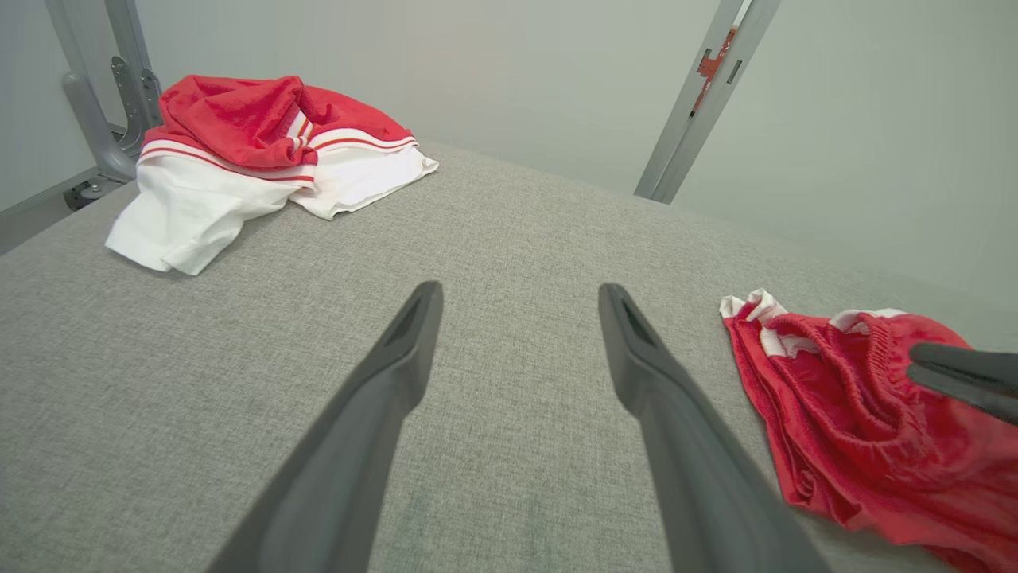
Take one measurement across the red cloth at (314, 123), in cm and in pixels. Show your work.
Real size ~ 19.3 cm
Edges: (164, 121), (399, 125)
Size in pixels = sqrt((399 - 164)**2 + (125 - 121)**2) = 235 px
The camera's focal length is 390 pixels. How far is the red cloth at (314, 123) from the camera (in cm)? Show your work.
Distance from the camera = focal length * real size / size in pixels = 390 * 19.3 / 235 = 32.0 cm
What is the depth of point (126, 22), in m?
0.657
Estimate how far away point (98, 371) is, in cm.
16.8
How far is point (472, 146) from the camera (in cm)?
72.6
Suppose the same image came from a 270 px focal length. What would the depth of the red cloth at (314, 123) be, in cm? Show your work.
Distance from the camera = focal length * real size / size in pixels = 270 * 19.3 / 235 = 22.2 cm
